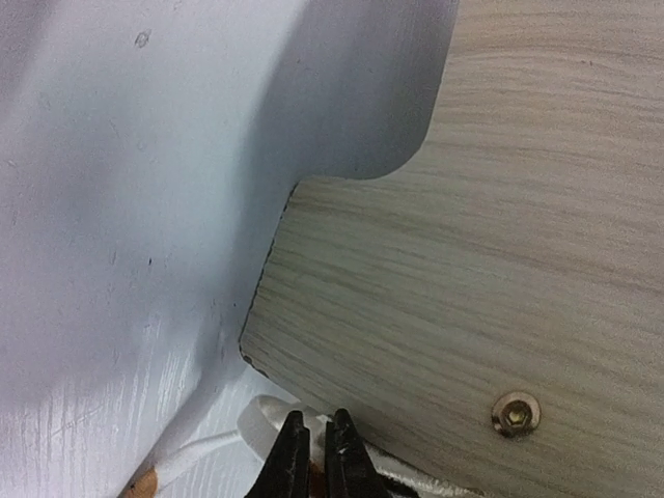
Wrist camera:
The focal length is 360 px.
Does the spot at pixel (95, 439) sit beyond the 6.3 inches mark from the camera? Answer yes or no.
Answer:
No
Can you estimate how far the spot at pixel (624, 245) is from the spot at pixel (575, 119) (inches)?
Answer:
1.5
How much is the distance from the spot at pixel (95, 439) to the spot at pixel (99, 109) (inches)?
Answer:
4.1
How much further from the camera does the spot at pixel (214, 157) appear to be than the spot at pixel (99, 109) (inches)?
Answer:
1.2
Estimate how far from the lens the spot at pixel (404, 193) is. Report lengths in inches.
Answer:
4.1
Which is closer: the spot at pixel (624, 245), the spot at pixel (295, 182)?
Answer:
spot at pixel (624, 245)
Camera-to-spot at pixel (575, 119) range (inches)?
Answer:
3.0
